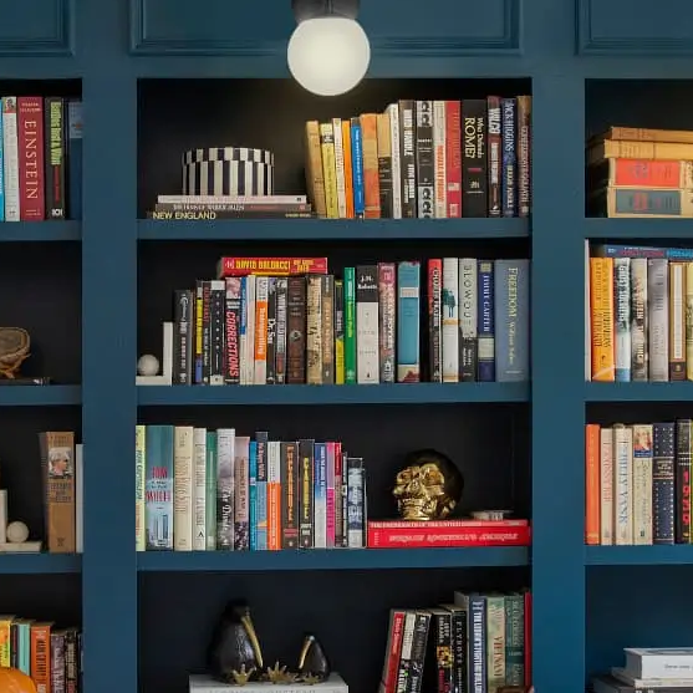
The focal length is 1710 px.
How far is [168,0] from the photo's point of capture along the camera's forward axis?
143 inches

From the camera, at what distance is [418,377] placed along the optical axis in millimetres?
3749

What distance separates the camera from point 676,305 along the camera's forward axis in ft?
12.3

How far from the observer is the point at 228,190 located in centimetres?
370

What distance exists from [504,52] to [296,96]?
1.79ft

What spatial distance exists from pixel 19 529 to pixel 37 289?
0.57 metres

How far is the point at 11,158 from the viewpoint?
3.62 metres

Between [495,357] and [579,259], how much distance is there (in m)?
0.28

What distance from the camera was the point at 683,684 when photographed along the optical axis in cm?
373

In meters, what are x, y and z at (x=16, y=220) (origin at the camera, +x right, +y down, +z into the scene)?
(-0.70, -0.27, 3.62)

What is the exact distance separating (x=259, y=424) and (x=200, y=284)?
0.47m

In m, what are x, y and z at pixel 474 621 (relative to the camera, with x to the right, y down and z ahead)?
(0.27, 0.59, 3.72)

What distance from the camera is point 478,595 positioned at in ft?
12.4

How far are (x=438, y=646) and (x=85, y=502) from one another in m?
0.83

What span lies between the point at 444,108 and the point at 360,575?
109 cm

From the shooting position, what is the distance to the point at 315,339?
3676mm

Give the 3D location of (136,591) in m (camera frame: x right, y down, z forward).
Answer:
(-0.45, 0.52, 3.65)

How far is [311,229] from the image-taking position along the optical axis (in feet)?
12.0
